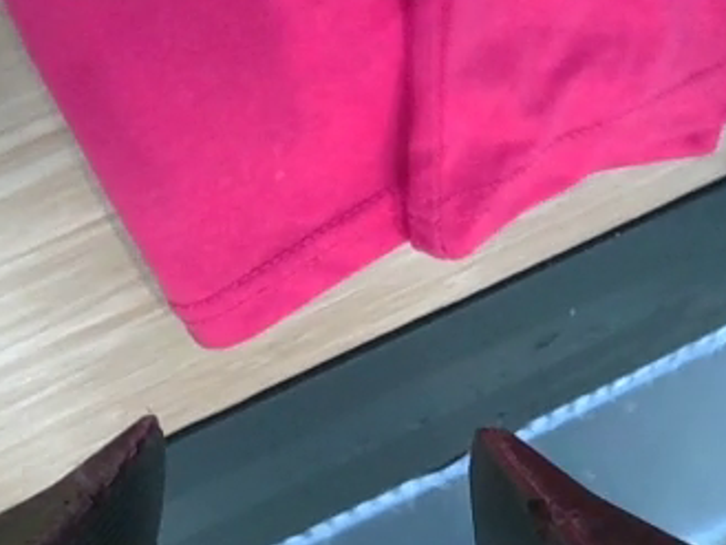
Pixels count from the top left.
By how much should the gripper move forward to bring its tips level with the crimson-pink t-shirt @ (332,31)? Roughly 3.2 inches ahead of the tips.
